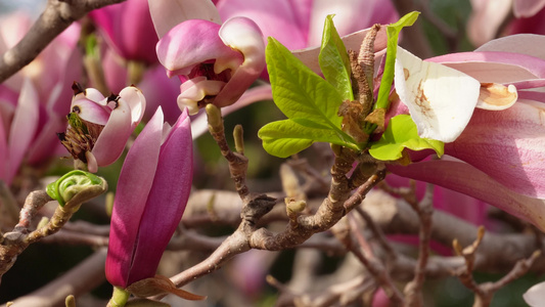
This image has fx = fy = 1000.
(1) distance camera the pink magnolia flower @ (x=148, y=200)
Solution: The depth is 44.5 cm.
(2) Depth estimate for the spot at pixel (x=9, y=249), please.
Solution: The depth is 43.8 cm.
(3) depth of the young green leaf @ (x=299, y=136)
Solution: 42.0 cm or so.
